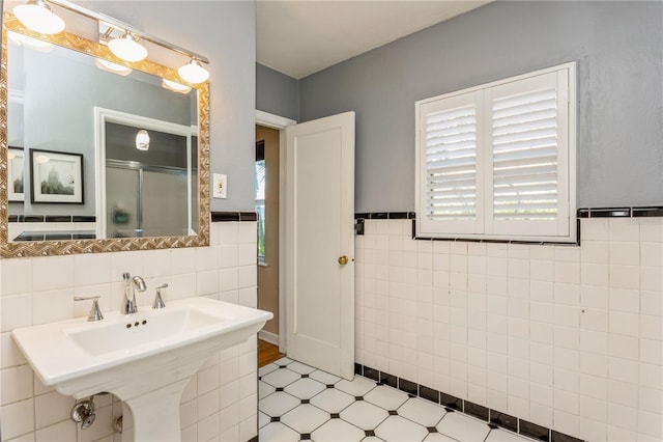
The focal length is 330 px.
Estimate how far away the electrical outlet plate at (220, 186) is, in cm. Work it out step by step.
Edges: (219, 173), (219, 198)
Real size ≈ 13.1 cm
Size in pixels = 198 - 173 = 25 px
Distance = focal length × real size / size in pixels = 330 × 13.1 / 25 = 172.9 cm
